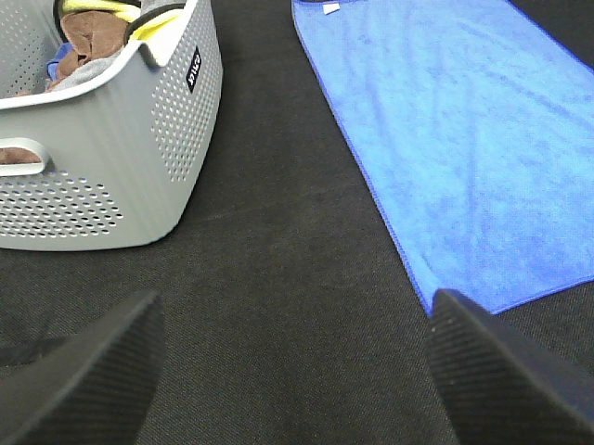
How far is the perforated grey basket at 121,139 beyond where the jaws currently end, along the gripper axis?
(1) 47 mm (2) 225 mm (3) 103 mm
2
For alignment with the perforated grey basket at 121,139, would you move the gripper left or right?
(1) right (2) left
2
